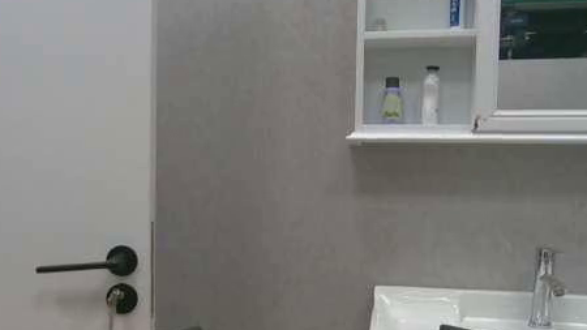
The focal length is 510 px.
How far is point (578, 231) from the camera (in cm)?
60.5
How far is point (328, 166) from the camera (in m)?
0.648
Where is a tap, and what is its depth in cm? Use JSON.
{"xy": [549, 286], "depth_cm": 52.8}
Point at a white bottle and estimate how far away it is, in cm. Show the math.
Position in the image: (431, 90)
Opposite edges: (430, 124), (432, 66)
Size in pixels = √((432 - 430)² + (124 - 66)²) = 58 px
Actual size ≈ 6.4 cm
Distance from the camera = focal length × actual size / size in pixels = 510 × 6.4 / 58 = 56.3 cm
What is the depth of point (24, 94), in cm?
53.1
